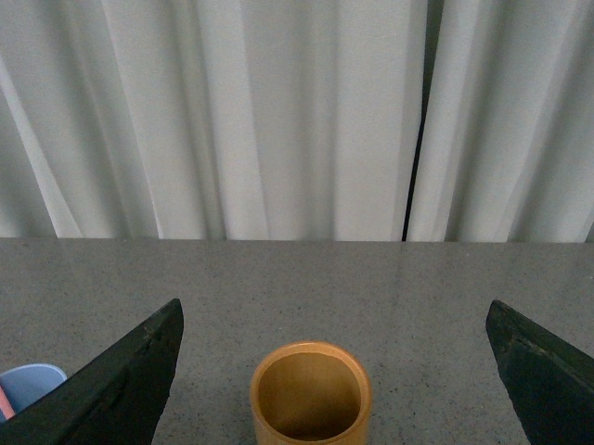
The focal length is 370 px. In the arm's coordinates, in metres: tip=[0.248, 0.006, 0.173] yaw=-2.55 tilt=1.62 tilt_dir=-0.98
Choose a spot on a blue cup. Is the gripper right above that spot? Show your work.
Blue cup: at (28, 384)
Where the gripper would land: below the image
Offset right in the image ≈ -0.233 m
Offset up in the image ≈ 0.127 m
Image right, in the arm's axes = (cos(yaw), sin(yaw)) = (cos(-2.55), sin(-2.55)) = (-0.830, -0.558)
Image up, in the arm's axes = (-sin(yaw), cos(yaw)) = (0.558, -0.830)
Move = offset right * image right + offset up * image up = -0.233 * (-0.830, -0.558) + 0.127 * (0.558, -0.830) = (0.264, 0.025) m
New position = tip + move = (0.248, 0.006) + (0.264, 0.025) = (0.512, 0.031) m
Distance to move = sqrt(0.264^2 + 0.025^2) = 0.265 m
Lined up (within 0.02 m)? 0.265 >= 0.02, so no
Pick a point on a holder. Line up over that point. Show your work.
Holder: at (311, 394)
Where the gripper would land: below the image
Offset right in the image ≈ -0.003 m
Offset up in the image ≈ 0.123 m
Image right, in the arm's axes = (cos(yaw), sin(yaw)) = (cos(-2.55), sin(-2.55)) = (-0.830, -0.558)
Image up, in the arm's axes = (-sin(yaw), cos(yaw)) = (0.558, -0.830)
Move = offset right * image right + offset up * image up = -0.003 * (-0.830, -0.558) + 0.123 * (0.558, -0.830) = (0.071, -0.100) m
New position = tip + move = (0.248, 0.006) + (0.071, -0.100) = (0.319, -0.094) m
Distance to move = sqrt(0.071^2 + (-0.100)^2) = 0.123 m
Already lined up (within 0.02 m)? 0.123 >= 0.02, so no
